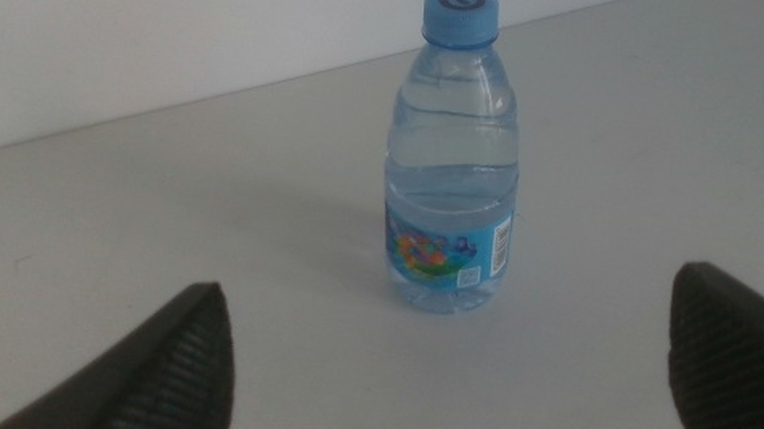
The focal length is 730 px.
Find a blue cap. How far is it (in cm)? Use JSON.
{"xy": [461, 8], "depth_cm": 30.3}
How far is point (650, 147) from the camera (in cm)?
52.6
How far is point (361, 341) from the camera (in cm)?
37.2
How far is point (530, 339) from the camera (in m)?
0.377
